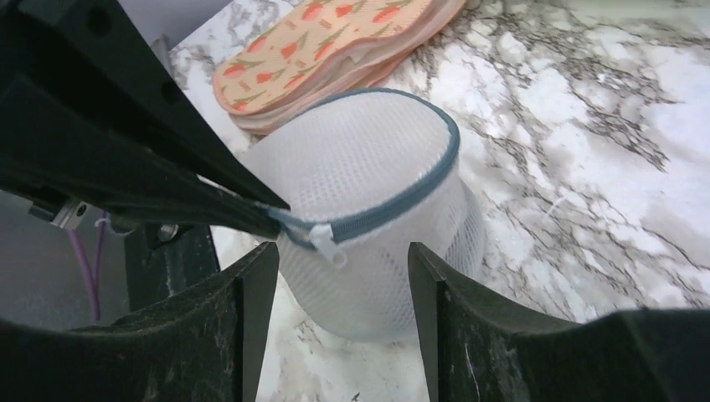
Q: lateral delta fingertips to the laundry bag at [358, 161]
Measure in mm.
A: About 8 mm to the right.
